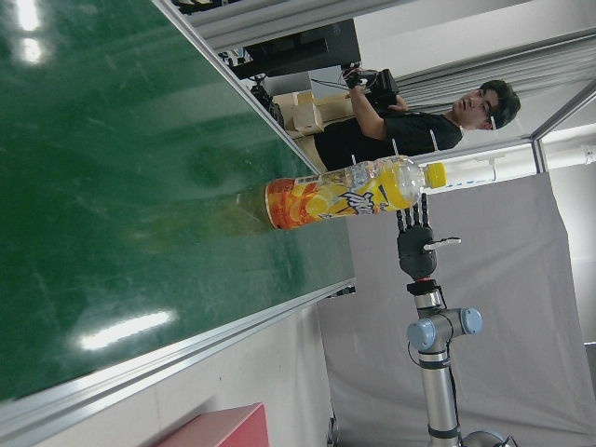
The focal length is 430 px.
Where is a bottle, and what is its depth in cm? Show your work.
Position in the image: (387, 183)
Endpoints: (351, 166), (359, 213)
Apparent size = sqrt((359 - 351)**2 + (213 - 166)**2) = 48 px
Physical size ~ 5.8 cm
Distance = focal length * physical size / apparent size = 430 * 5.8 / 48 = 52.0 cm
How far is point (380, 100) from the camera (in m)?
2.023
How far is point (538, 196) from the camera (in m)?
1.522
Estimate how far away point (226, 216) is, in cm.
38.8
